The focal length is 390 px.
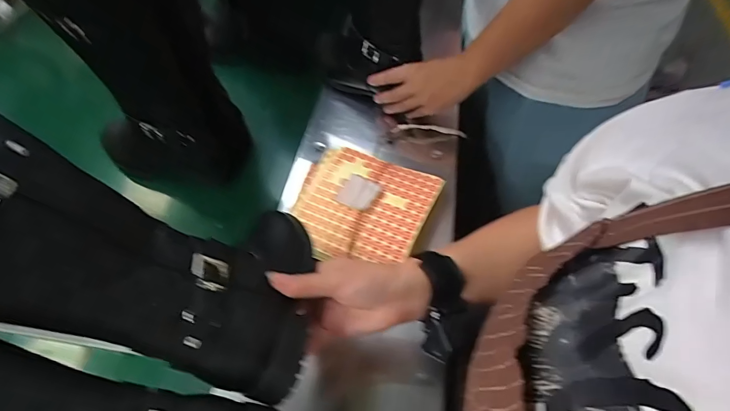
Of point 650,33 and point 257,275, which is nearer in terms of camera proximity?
point 257,275

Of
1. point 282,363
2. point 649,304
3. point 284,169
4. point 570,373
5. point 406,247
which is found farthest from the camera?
point 284,169

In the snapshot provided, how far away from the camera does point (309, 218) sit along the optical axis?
0.517 metres

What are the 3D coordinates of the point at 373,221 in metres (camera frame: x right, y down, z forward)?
(0.011, 0.021, 0.506)

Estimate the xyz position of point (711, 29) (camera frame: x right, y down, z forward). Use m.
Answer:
(0.884, -0.448, 1.005)

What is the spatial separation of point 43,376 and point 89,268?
6.2 centimetres

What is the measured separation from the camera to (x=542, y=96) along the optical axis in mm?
584

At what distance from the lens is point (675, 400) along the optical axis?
0.590 feet

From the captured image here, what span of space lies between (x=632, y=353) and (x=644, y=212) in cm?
8.3

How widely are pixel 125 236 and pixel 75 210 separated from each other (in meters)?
0.034

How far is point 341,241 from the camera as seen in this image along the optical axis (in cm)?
49.6

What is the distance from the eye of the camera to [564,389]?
0.227m

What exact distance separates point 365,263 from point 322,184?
215 mm

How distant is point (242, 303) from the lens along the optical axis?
305 millimetres

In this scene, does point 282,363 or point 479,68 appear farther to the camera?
point 479,68

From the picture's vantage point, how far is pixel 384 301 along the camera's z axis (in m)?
0.349

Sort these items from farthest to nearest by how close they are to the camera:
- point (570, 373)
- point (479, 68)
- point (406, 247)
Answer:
point (479, 68) → point (406, 247) → point (570, 373)

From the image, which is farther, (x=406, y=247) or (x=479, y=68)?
(x=479, y=68)

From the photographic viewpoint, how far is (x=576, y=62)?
53.1cm

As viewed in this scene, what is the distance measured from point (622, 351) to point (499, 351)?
0.232 feet

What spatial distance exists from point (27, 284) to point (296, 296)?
17.3 cm

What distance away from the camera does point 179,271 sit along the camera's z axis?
285 millimetres

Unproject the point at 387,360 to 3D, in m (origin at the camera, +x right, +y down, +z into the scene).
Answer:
(0.028, 0.195, 0.498)
